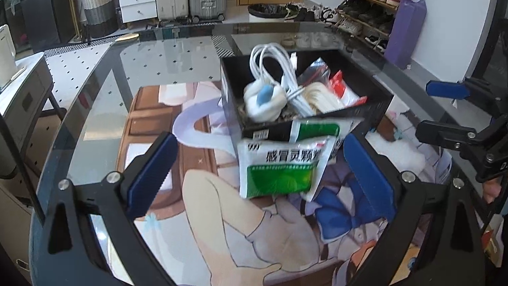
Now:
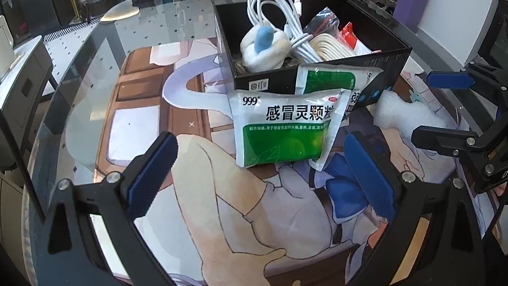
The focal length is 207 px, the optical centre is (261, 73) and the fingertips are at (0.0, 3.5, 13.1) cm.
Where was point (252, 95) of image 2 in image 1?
[255, 142]
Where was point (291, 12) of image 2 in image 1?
[288, 66]
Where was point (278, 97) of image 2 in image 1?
[276, 143]
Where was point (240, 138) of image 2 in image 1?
[244, 176]
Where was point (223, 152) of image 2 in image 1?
[228, 185]
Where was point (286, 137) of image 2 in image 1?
[281, 175]
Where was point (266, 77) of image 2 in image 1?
[266, 128]
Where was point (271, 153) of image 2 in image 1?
[269, 187]
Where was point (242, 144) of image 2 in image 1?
[246, 180]
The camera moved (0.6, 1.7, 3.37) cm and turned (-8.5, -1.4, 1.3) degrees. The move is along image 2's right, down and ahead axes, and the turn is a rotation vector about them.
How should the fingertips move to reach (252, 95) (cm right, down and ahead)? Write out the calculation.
Same point in image 1: (255, 142)
Lens distortion: too large to triangulate
Depth ~ 12.9 cm
Right of the camera = (x - centre x) * depth / focal length = (252 - 261) * 12.9 / 207 = -0.6 cm
Down from the camera = (y - centre y) * depth / focal length = (95 - 73) * 12.9 / 207 = 1.4 cm
Offset = (right, down, depth) - fingertips = (-0.6, 1.4, 12.9) - (0.0, 3.5, 13.1) = (-0.6, -2.1, -0.2) cm
Between the fingers? no
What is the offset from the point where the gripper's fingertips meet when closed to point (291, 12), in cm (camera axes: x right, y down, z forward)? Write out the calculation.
Same point in image 1: (288, 66)
Lens distortion: too large to triangulate
Depth ~ 19.3 cm
Right of the camera ~ 2.9 cm
Down from the camera ~ -6.0 cm
Offset = (right, down, depth) - fingertips = (2.9, -6.0, 19.3) - (0.0, 3.5, 13.1) = (2.9, -9.5, 6.2) cm
Between the fingers? no
